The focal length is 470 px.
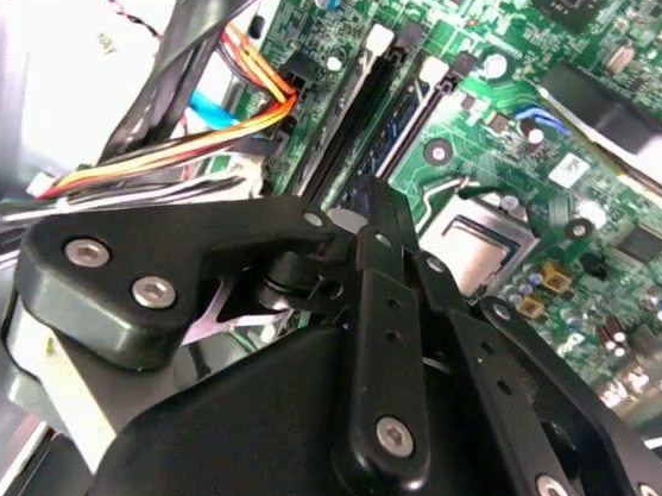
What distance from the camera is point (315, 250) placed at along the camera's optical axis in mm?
118

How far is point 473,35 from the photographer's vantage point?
164 millimetres

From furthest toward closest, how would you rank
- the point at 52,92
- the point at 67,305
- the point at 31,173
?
1. the point at 31,173
2. the point at 52,92
3. the point at 67,305

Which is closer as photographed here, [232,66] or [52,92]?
[232,66]

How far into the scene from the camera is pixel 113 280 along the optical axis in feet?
0.243

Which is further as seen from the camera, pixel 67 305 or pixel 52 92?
pixel 52 92

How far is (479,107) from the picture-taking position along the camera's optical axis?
0.179 meters

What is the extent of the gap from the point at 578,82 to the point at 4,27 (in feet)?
0.709

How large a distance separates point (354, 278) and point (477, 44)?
0.367 feet

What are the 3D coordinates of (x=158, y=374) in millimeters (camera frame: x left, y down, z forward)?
(28, 20, 77)

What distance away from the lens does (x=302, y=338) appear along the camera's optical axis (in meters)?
0.086

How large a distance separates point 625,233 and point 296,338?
18.3 centimetres

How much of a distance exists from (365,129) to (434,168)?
3.4 cm

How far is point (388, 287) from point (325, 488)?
0.152 feet

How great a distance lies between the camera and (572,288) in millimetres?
226

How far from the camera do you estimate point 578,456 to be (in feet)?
0.312

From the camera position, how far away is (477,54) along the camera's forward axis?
0.167 metres

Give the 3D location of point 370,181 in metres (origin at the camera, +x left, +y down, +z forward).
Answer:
(-0.014, -0.023, 0.165)

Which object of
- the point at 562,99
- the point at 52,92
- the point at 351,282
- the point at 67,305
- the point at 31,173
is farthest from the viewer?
the point at 31,173

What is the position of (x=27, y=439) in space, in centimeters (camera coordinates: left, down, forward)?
(12.7, 8.0, 20.0)

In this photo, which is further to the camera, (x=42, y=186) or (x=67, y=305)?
(x=42, y=186)

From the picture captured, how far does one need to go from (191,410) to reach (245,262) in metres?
0.044

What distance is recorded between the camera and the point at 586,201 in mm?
198
